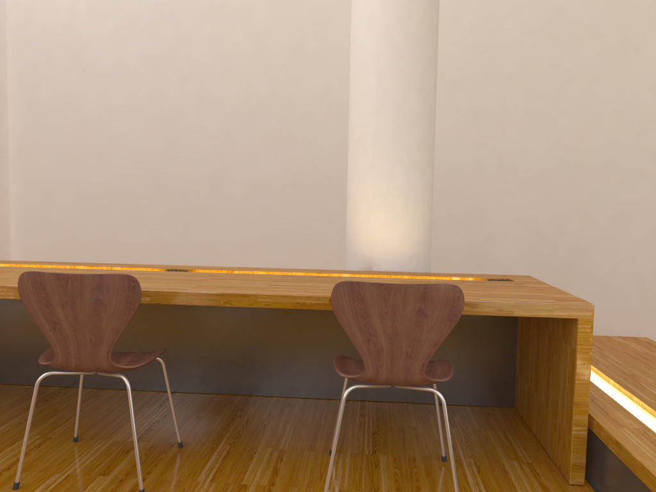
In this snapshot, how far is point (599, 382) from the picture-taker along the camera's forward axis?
91.8 inches

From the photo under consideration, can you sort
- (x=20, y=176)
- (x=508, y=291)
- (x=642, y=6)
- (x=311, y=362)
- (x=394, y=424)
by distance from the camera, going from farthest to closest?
1. (x=20, y=176)
2. (x=642, y=6)
3. (x=311, y=362)
4. (x=394, y=424)
5. (x=508, y=291)

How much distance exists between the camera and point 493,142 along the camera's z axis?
4281 mm

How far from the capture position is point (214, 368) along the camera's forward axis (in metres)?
2.70

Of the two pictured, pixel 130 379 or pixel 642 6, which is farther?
pixel 642 6

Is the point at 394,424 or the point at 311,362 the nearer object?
the point at 394,424

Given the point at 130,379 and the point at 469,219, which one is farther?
the point at 469,219

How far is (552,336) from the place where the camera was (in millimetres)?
2095

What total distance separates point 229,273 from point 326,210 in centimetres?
207

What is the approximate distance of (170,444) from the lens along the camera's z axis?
2141 millimetres

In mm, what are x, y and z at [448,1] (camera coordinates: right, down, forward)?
(895, -1821, 4234)

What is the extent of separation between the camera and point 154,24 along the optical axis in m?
4.41

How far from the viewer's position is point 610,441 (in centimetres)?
174

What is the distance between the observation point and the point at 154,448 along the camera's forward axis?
210 cm

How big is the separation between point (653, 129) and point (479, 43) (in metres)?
1.42

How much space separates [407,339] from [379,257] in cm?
101

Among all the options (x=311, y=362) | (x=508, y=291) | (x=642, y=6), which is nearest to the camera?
(x=508, y=291)

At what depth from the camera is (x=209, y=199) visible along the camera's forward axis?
4.48 meters

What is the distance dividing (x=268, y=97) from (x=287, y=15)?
0.63 metres

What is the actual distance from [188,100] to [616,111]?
323 cm

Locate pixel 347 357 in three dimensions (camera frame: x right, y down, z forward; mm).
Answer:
(68, 388, 1971)

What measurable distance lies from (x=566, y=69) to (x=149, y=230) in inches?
135

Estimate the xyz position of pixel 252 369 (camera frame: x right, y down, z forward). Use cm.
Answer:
(-36, 59, 268)
